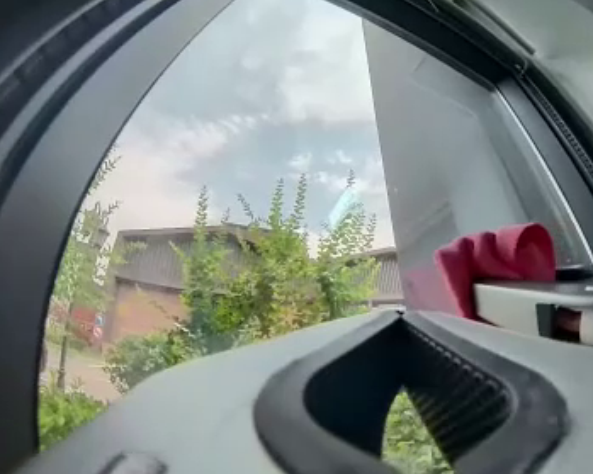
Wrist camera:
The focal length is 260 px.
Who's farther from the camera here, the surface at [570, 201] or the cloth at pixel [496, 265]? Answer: The surface at [570, 201].
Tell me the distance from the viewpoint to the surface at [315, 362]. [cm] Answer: Roughly 7.7 cm.
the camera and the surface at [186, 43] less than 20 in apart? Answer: Yes.
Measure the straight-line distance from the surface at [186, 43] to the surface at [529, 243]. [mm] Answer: Roughly 327 mm.
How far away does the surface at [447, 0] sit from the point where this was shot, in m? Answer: Roughly 0.323 m.
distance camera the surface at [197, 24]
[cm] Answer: Roughly 20.0 cm.
